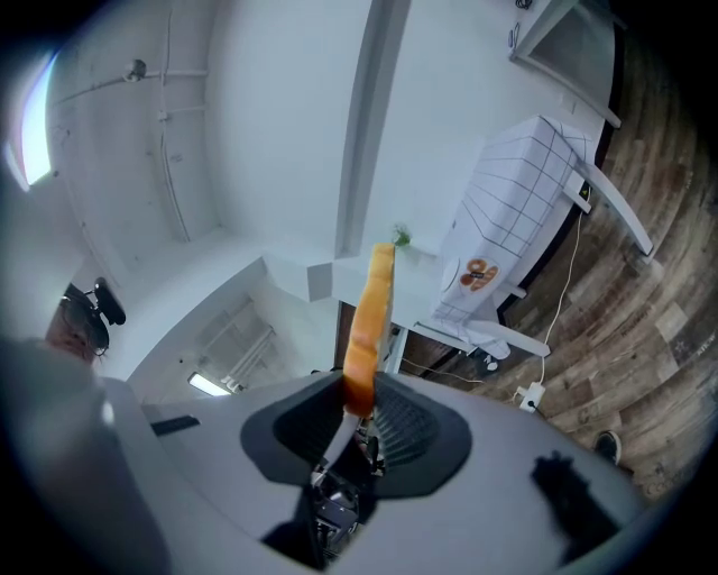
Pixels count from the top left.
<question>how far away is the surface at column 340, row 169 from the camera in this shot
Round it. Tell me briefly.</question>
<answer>Depth: 88 centimetres.</answer>
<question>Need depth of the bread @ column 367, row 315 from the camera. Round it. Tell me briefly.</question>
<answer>The camera is 11 centimetres from the bread @ column 367, row 315.</answer>
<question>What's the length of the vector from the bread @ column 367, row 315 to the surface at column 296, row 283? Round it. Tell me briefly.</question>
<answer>Close to 139 centimetres.</answer>
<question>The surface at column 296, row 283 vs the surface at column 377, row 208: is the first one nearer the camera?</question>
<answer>Nope.</answer>
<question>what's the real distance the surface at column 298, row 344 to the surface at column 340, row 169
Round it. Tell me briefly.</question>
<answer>roughly 282 centimetres</answer>
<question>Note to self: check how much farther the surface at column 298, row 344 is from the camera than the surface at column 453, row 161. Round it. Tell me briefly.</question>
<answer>by 210 centimetres</answer>
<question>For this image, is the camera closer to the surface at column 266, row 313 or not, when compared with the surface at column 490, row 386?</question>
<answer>Nope.</answer>
